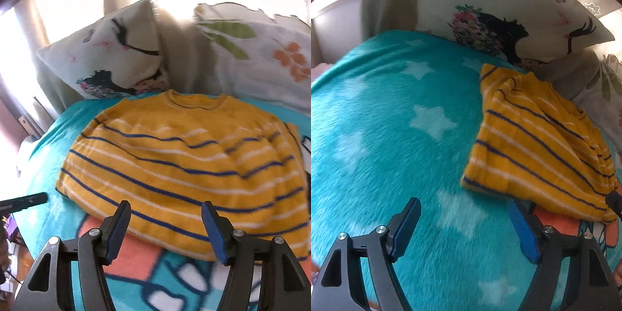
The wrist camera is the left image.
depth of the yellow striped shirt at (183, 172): 18 centimeters.
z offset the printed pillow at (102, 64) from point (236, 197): 13 centimeters.
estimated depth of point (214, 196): 16 centimeters.
